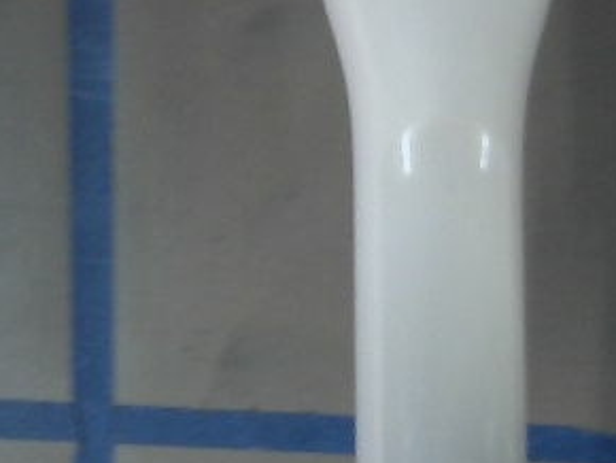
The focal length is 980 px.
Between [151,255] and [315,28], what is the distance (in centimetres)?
6.4

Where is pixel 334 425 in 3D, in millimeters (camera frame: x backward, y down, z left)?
(-235, 47, -6)

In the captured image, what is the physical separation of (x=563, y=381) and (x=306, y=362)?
0.062 m

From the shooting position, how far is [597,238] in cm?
22.5

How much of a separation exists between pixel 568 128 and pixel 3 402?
14.6cm

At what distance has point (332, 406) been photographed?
234 mm

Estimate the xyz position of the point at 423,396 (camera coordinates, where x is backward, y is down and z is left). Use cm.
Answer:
(-11.9, 2.0, -1.4)

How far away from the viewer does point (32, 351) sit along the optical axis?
0.233 m

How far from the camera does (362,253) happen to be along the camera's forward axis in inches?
4.81

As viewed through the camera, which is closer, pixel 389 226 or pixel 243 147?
pixel 389 226

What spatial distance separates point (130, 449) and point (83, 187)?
6.3 centimetres

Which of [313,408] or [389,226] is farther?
[313,408]

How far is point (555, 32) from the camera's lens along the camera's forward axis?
21.6cm

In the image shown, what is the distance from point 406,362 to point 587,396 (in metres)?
0.128

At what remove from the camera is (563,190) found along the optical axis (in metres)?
0.223

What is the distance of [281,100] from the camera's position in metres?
0.221

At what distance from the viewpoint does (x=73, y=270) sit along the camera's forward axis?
22.9 centimetres

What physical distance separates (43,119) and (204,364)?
0.067m

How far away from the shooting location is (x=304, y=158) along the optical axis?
22.3cm

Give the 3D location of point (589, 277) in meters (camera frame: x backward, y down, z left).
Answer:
(-0.227, 0.011, -0.066)
